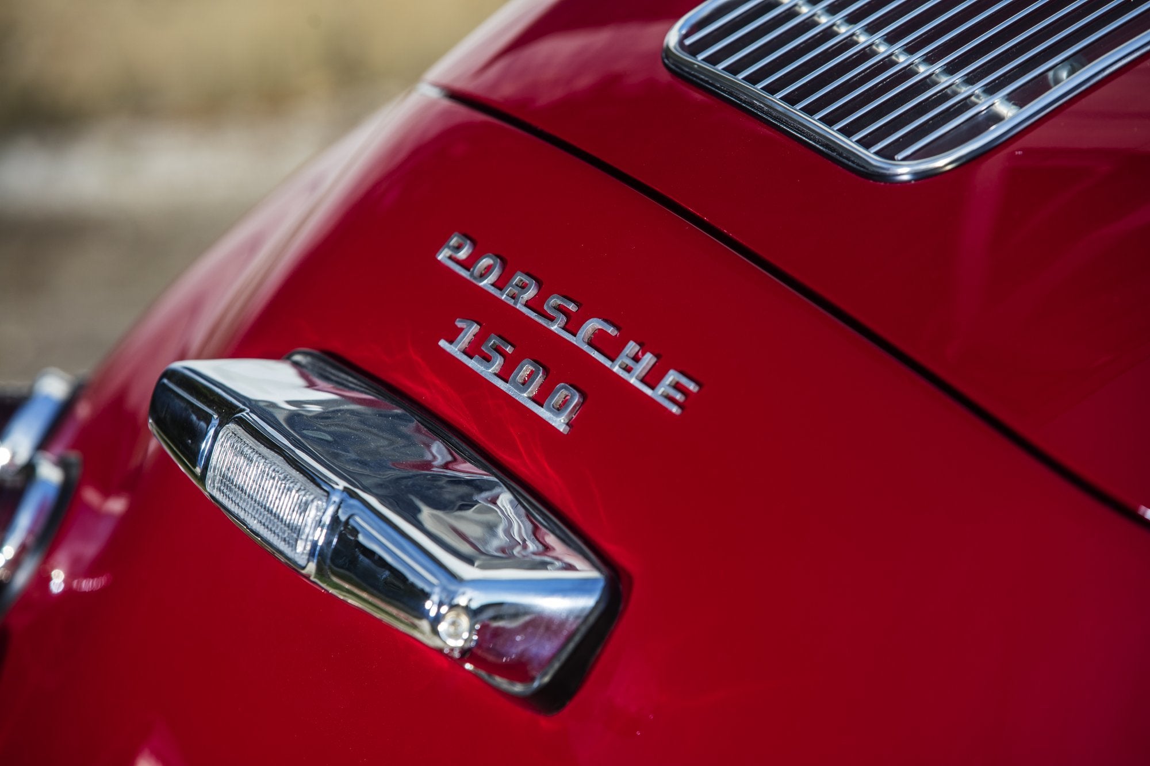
the chrome porsche script badge at (558, 322) camera distance: 66.3 centimetres.
which nearer the spot at (609, 223) vs the spot at (1104, 501): The spot at (1104, 501).
the spot at (1037, 613) or the spot at (409, 316) in front: The spot at (1037, 613).
point-to-point distance the chrome porsche script badge at (558, 322)–the '1500' numerals at (518, 378): 2.9 centimetres.
the spot at (609, 223) distance from the ribbed lens at (264, 493): 18.7 centimetres.
